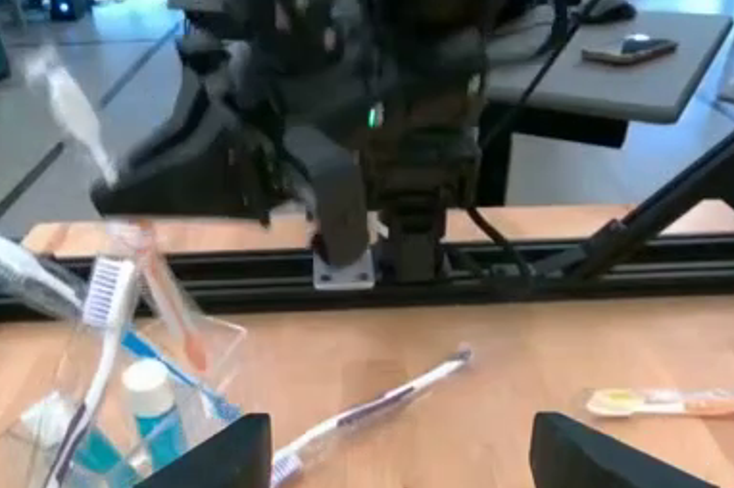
Input: From the camera's view, the plastic-wrapped toothbrush at (291, 456) is on which side of the white cap at (146, 377): left or right?
Output: Right
Input: If a zoomed-in crop is centered on the white cap at (146, 377) and I want it on the plastic-wrapped toothbrush at (291, 456) instead, which way do I slide the crop, left or right?
Output: Right
